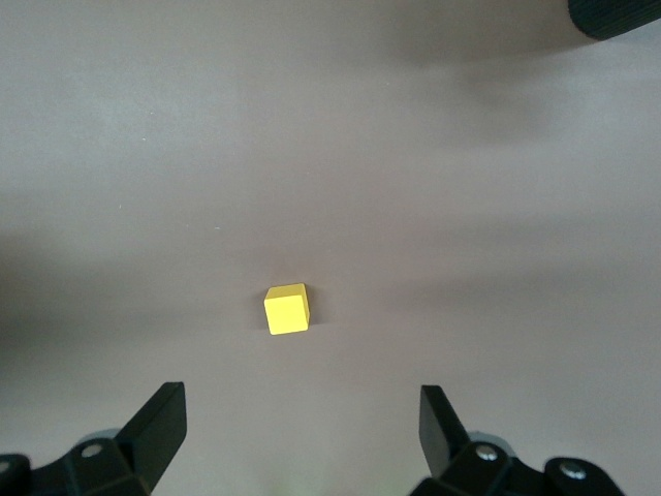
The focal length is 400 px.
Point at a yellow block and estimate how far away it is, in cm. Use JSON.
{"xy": [285, 302], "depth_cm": 49.6}
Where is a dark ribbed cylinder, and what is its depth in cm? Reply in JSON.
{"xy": [602, 20], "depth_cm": 42.7}
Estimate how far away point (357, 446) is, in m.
0.618
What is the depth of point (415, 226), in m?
0.533
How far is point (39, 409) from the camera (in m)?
0.605
